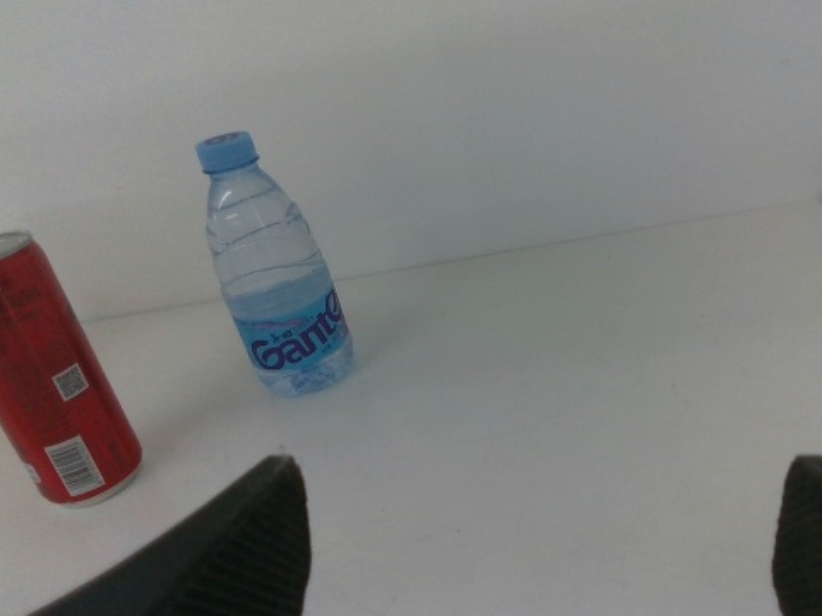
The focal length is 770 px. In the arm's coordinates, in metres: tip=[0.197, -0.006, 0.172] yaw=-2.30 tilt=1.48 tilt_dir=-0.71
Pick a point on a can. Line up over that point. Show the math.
Can: at (40, 385)
Where the gripper would land: below the picture
Offset right in the picture ≈ -0.269 m
Offset up in the picture ≈ 0.256 m
Picture right, in the arm's axes = (cos(yaw), sin(yaw)) = (cos(-2.30), sin(-2.30)) = (-0.666, -0.746)
Picture up, in the arm's axes = (-sin(yaw), cos(yaw)) = (0.746, -0.666)
Move = offset right * picture right + offset up * picture up = -0.269 * (-0.666, -0.746) + 0.256 * (0.746, -0.666) = (0.370, 0.030) m
New position = tip + move = (0.197, -0.006) + (0.370, 0.030) = (0.567, 0.024) m
Distance to move = sqrt(0.370^2 + 0.030^2) = 0.371 m
Lined up before moving (within 0.02 m)? 0.371 >= 0.02, so no
